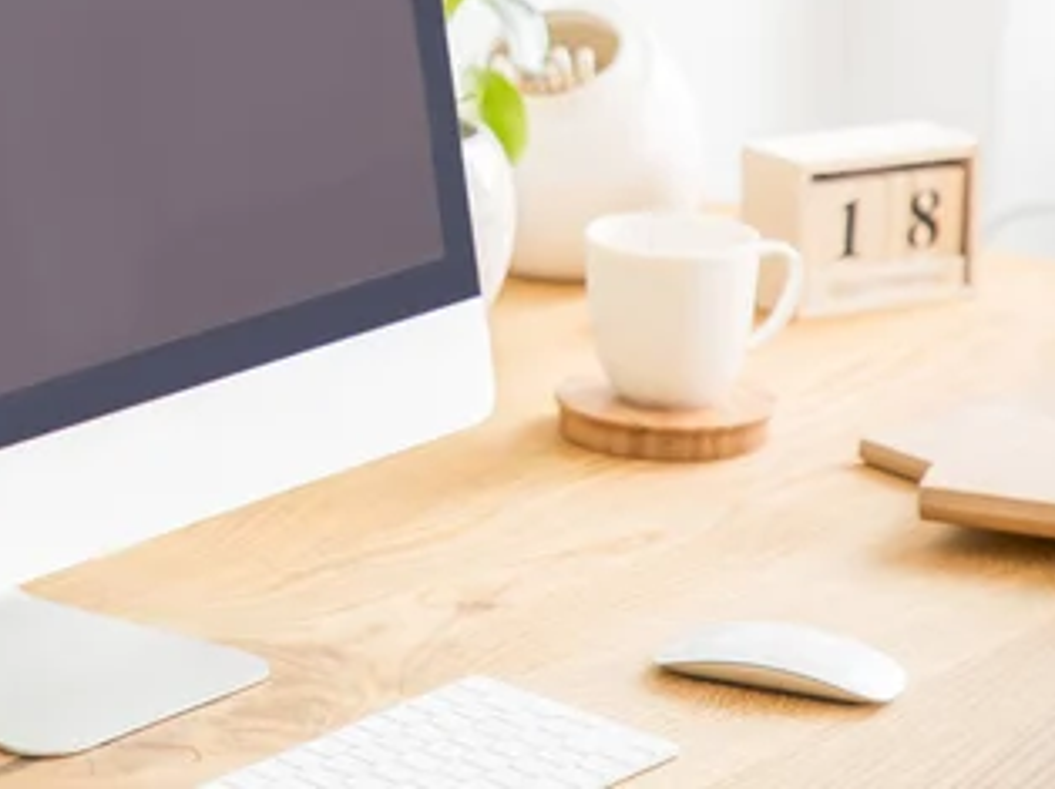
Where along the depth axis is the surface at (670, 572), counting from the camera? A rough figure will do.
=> I'd say 2.09 m.
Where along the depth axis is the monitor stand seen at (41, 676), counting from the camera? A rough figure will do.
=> I'd say 1.95 m.
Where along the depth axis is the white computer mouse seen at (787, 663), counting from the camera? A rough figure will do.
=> I'd say 1.94 m.
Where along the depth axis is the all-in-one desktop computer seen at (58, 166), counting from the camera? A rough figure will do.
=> I'd say 1.91 m.
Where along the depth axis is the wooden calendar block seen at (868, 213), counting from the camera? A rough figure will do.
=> I'd say 2.51 m.
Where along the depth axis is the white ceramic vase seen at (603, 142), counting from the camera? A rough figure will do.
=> I'd say 2.55 m.
